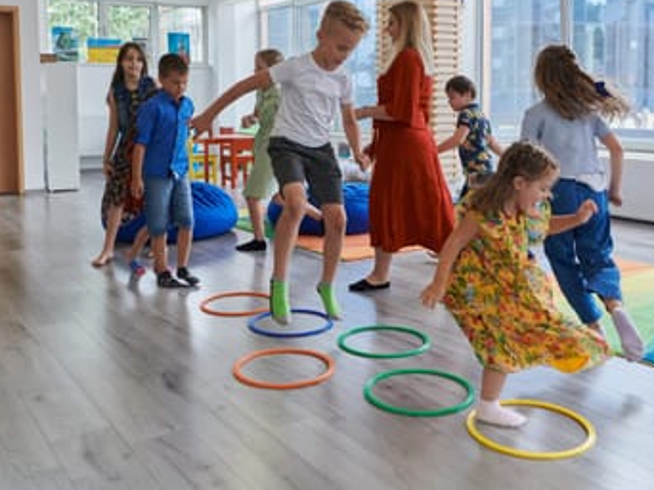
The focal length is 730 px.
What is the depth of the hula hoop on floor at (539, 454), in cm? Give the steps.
Edges: (466, 429), (595, 429)
Actual span ≈ 36.4 cm
Span in pixels = 595 − 466 = 129 px
Depth = focal length × actual span ÷ span in pixels = 730 × 36.4 ÷ 129 = 206.0 cm
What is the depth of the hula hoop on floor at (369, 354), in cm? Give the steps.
Edges: (336, 342), (430, 342)
Actual span ≈ 36.9 cm
Span in pixels = 430 − 336 = 94 px
Depth = focal length × actual span ÷ span in pixels = 730 × 36.9 ÷ 94 = 286.6 cm
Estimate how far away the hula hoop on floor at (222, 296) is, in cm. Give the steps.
Edges: (200, 301), (267, 301)
Actual span ≈ 31.5 cm
Span in pixels = 267 − 200 = 67 px
Depth = focal length × actual span ÷ span in pixels = 730 × 31.5 ÷ 67 = 343.2 cm
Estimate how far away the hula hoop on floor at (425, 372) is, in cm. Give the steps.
Edges: (362, 392), (474, 392)
Actual span ≈ 35.9 cm
Span in pixels = 474 − 362 = 112 px
Depth = focal length × actual span ÷ span in pixels = 730 × 35.9 ÷ 112 = 234.0 cm
